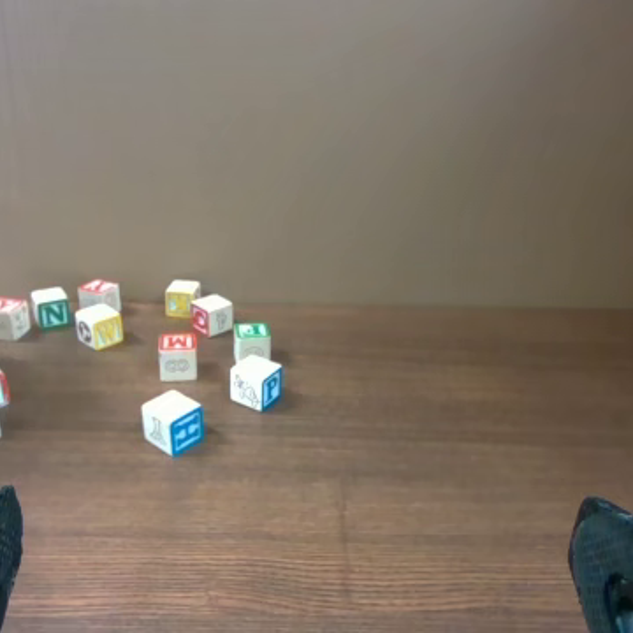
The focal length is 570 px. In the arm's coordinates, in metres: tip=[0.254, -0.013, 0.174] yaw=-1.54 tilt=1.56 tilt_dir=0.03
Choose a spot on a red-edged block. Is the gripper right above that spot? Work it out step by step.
Red-edged block: at (171, 341)
Where the gripper would land: below the picture
Offset right in the picture ≈ -0.100 m
Offset up in the picture ≈ 0.357 m
Picture right, in the arm's axes = (cos(yaw), sin(yaw)) = (cos(-1.54), sin(-1.54)) = (0.031, -1.000)
Picture up, in the arm's axes = (-sin(yaw), cos(yaw)) = (1.000, 0.031)
Move = offset right × picture right + offset up × picture up = -0.100 × (0.031, -1.000) + 0.357 × (1.000, 0.031) = (0.354, 0.111) m
Target = tip + move = (0.254, -0.013) + (0.354, 0.111) = (0.608, 0.098) m
Distance to move = √(0.354² + 0.111²) = 0.371 m
Lined up (within 0.02 m)? 0.371 ≥ 0.02, so no
